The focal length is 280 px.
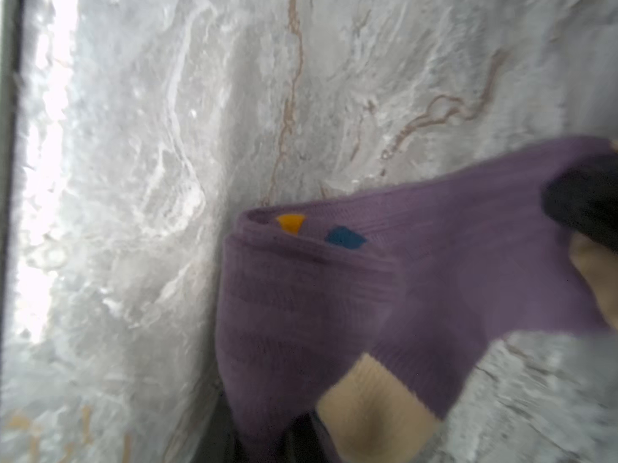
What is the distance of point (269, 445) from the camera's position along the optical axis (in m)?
0.068

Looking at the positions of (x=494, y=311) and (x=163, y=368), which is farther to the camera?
(x=494, y=311)

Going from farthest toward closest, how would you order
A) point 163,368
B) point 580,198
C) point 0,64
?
point 580,198 → point 163,368 → point 0,64

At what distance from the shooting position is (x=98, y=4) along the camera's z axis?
0.066 m

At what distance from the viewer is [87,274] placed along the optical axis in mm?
76

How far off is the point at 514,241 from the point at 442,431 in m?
0.100

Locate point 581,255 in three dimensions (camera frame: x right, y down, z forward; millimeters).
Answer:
(128, 10, 165)

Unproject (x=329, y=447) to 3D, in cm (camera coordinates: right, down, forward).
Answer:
(0.4, 4.6, 6.8)

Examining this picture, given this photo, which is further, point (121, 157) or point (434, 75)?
point (434, 75)

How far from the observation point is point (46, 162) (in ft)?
0.217

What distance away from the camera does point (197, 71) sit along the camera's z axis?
0.265 feet

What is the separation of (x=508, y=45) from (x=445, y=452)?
0.192 meters

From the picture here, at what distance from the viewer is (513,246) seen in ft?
0.526

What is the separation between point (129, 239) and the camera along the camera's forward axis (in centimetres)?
8.0

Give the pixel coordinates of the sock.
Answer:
[303,305]

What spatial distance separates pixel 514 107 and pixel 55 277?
0.638 ft

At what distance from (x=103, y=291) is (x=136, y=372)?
0.029 m

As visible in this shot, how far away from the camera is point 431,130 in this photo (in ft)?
0.420
